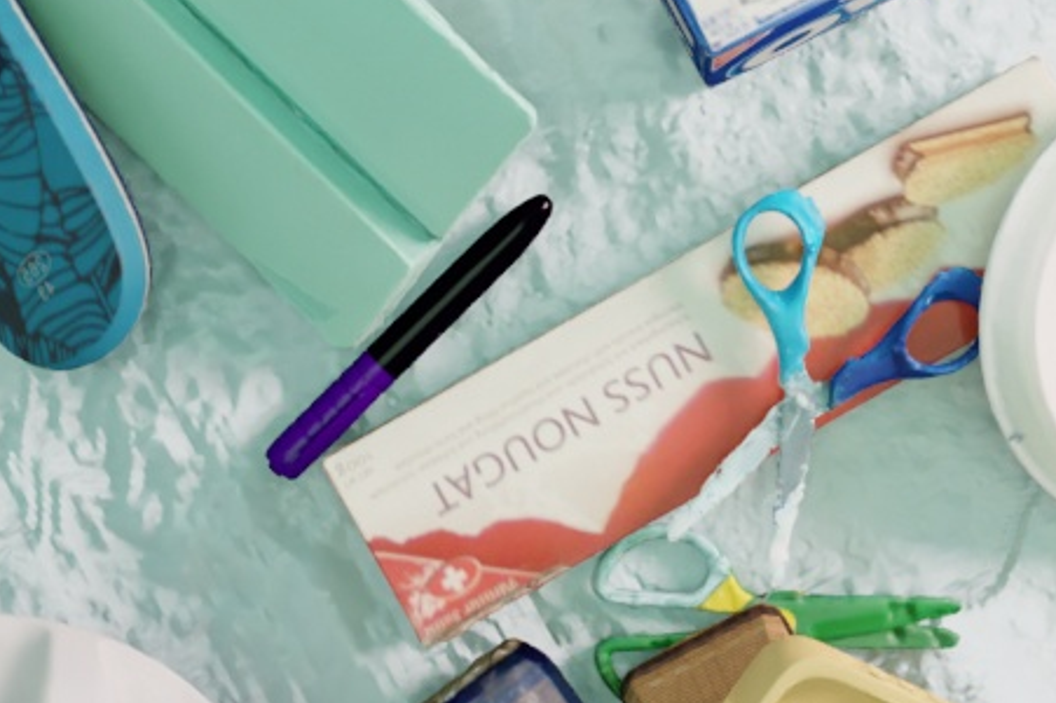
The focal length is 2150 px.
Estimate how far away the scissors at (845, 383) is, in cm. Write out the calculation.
Edges: (806, 194), (675, 539)
Actual size across the line of sight ≈ 11.8 cm
Size in the image = √((806 − 675)² + (539 − 194)²) = 369 px
Depth = focal length × actual size ÷ size in the image = 2150 × 11.8 ÷ 369 = 68.8 cm
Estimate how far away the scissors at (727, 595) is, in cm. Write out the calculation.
Edges: (594, 649), (961, 602)
Actual size across the line of sight ≈ 12.6 cm
Size in the image = √((961 − 594)² + (649 − 602)²) = 370 px
Depth = focal length × actual size ÷ size in the image = 2150 × 12.6 ÷ 370 = 73.2 cm
